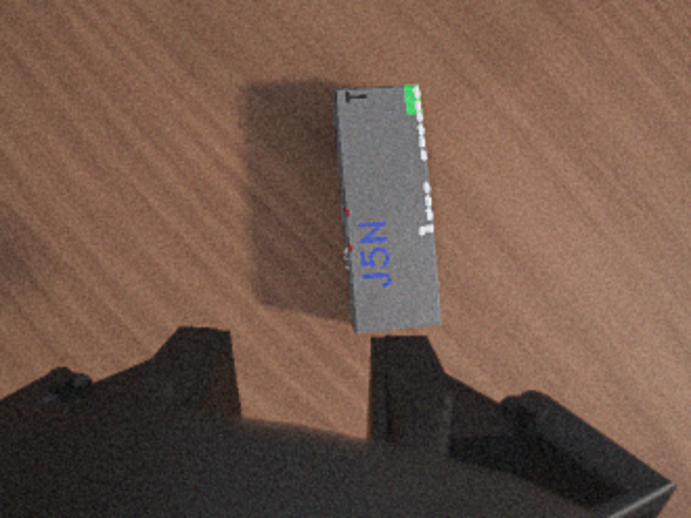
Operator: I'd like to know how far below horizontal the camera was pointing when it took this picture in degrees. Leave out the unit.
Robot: 87
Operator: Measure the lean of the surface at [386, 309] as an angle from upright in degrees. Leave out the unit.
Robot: 90
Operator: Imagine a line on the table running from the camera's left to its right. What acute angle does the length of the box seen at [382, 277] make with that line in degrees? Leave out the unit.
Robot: 85
